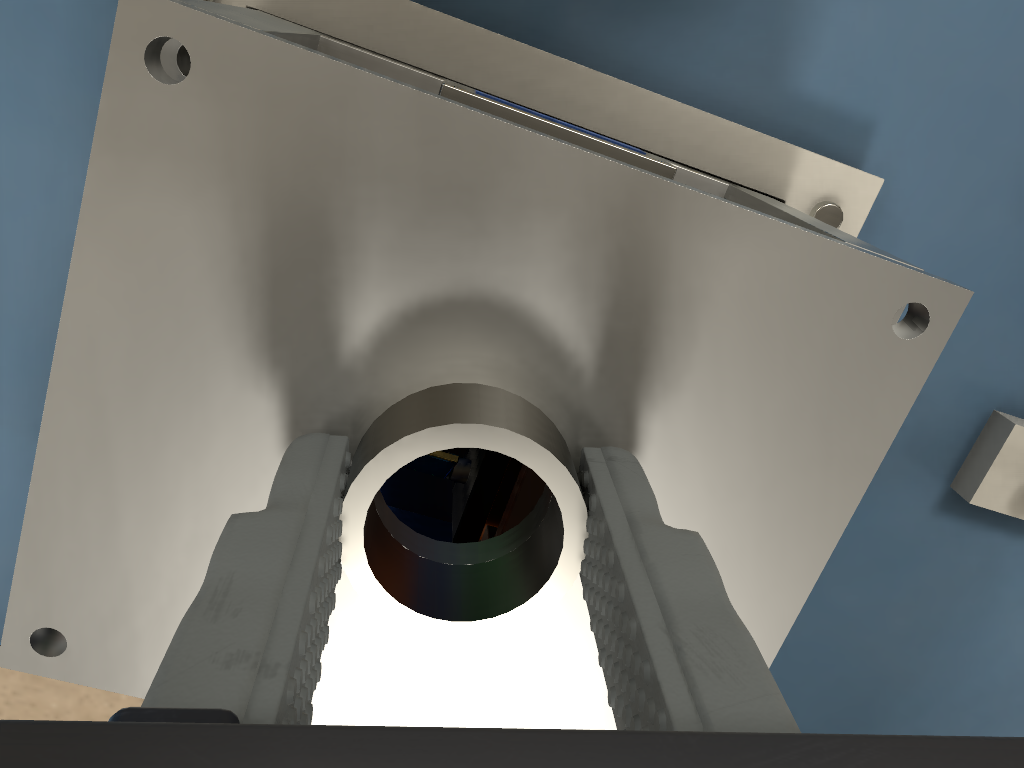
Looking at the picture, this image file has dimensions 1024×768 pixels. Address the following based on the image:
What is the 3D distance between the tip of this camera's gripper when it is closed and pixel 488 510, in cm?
4.2

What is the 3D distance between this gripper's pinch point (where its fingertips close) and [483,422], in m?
0.025

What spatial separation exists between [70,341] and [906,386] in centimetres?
15.0

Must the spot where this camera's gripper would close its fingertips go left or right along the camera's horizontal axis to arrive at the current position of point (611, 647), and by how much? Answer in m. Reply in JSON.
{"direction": "right", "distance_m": 0.023}

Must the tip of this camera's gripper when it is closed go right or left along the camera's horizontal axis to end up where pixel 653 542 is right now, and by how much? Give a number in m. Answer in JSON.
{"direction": "right", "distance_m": 0.030}

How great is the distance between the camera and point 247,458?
160 mm

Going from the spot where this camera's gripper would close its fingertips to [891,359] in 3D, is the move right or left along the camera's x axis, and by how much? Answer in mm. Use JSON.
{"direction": "right", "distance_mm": 79}

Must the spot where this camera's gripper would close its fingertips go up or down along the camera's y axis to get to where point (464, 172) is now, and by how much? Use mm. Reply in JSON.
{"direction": "up", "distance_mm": 54}

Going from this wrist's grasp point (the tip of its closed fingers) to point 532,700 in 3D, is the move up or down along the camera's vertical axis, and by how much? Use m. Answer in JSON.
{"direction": "down", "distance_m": 0.047}

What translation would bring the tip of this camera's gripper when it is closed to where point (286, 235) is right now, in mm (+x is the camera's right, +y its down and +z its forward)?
(-28, -44, -17)

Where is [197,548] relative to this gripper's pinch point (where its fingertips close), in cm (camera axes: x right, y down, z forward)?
(-5.0, 1.2, 0.3)

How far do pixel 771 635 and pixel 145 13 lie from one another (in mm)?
161

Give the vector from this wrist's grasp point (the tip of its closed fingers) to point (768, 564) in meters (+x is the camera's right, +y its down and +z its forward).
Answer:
(0.060, 0.017, 0.013)

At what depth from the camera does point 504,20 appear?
0.779 feet

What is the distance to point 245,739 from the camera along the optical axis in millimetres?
71

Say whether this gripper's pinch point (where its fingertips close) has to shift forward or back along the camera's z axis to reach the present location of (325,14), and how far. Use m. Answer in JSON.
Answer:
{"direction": "forward", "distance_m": 0.057}

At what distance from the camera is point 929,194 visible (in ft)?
0.864

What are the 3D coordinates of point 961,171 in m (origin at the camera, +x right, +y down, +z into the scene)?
(0.134, -0.063, 0.261)

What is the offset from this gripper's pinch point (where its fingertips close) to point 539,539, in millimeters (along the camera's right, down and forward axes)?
(14, 10, 3)

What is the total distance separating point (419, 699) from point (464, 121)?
0.380 ft
